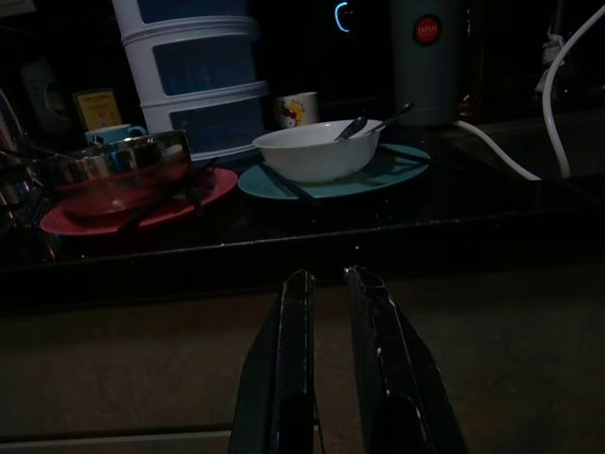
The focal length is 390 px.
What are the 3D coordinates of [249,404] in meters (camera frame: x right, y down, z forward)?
(-0.010, 0.031, 0.068)

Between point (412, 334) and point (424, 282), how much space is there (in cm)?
28.8

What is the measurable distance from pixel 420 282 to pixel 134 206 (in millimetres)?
301

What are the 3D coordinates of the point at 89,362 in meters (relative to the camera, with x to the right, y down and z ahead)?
(-0.234, 0.147, 0.414)

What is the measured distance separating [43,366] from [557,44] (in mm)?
935

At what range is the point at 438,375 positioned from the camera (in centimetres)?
7.2

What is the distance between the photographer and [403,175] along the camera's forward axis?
0.40m

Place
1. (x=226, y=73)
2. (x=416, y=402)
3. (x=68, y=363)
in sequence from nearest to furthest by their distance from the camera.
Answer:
1. (x=416, y=402)
2. (x=68, y=363)
3. (x=226, y=73)

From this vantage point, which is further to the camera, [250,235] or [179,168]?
[179,168]

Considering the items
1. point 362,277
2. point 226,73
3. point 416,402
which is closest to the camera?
point 416,402

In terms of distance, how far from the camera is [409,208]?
0.34m

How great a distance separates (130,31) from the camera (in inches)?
23.09

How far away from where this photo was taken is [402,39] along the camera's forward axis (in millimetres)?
657

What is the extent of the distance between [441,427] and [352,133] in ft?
1.41

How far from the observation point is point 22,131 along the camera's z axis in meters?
0.62

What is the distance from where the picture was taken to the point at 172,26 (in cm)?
57.3

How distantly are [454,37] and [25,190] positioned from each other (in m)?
0.71

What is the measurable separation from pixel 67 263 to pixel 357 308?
0.34 m

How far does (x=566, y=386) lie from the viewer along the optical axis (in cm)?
39.5

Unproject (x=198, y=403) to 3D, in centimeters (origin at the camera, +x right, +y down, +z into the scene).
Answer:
(-12.0, 20.0, 43.4)

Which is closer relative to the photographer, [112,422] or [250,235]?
[250,235]

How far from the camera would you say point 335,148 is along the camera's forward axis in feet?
1.29

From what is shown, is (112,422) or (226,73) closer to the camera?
(112,422)
